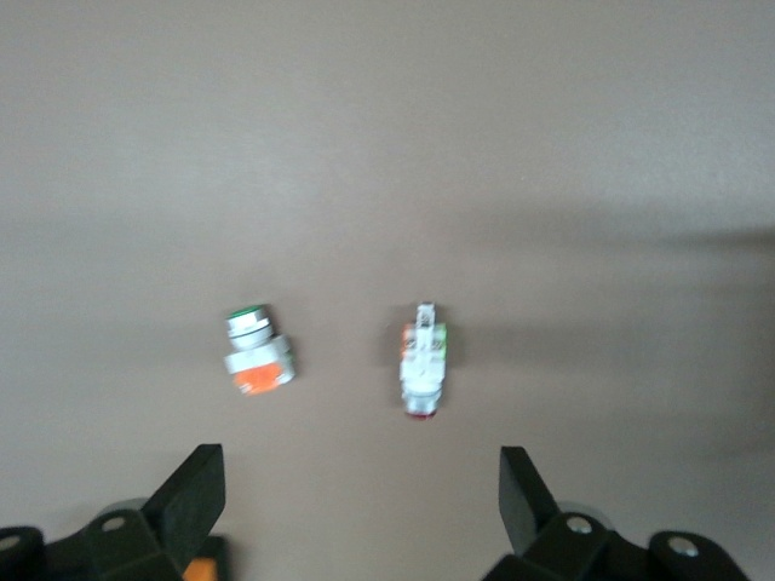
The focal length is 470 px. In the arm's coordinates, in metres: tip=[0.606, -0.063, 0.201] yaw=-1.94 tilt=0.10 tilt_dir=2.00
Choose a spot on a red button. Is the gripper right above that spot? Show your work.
Red button: pixel (424, 364)
Going straight down, the gripper lands at: (397, 332)
Offset right in the picture ≈ 0.021 m
Offset up in the picture ≈ -0.015 m
Picture right, in the arm's axes = (cos(yaw), sin(yaw)) = (cos(-1.94), sin(-1.94)) = (-0.361, -0.933)
Picture up, in the arm's axes = (-sin(yaw), cos(yaw)) = (0.933, -0.361)
Move = offset right × picture right + offset up × picture up = 0.021 × (-0.361, -0.933) + (-0.015) × (0.933, -0.361) = (-0.022, -0.014) m
New position = tip + move = (0.606, -0.063) + (-0.022, -0.014) = (0.584, -0.077) m
Length of the move = √((-0.022)² + (-0.014)²) = 0.026 m
Lined up (within 0.02 m)? 0.026 ≥ 0.02, so no
